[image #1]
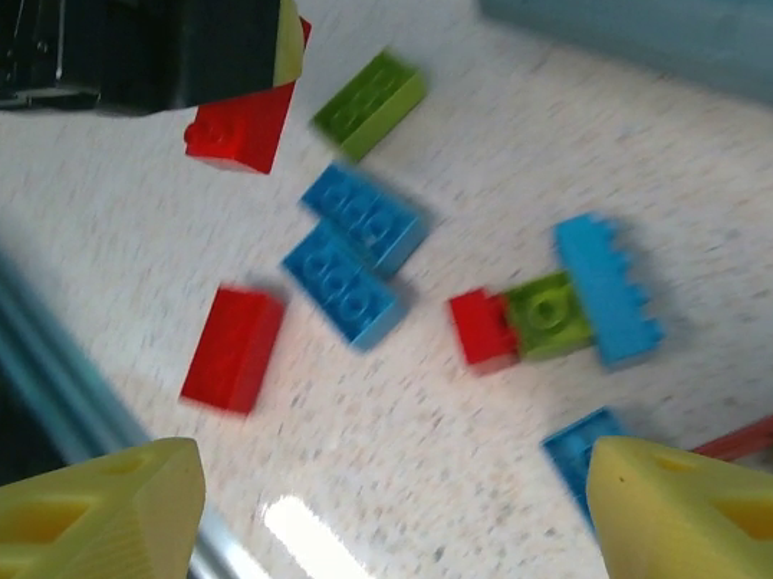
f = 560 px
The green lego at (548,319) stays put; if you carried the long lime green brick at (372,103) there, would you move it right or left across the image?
Right.

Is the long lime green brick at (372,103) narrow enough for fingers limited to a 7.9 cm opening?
Yep.

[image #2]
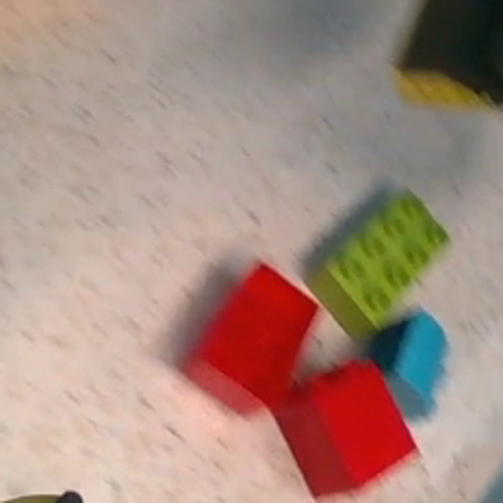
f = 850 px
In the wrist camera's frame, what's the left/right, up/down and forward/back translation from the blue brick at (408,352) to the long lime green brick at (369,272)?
1.4 cm left, 3.0 cm up, 1.7 cm forward.

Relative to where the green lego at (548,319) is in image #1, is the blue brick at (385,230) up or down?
Up.

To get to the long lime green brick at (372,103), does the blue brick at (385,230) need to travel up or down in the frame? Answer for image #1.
Up.

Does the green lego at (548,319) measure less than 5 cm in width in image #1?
Yep.

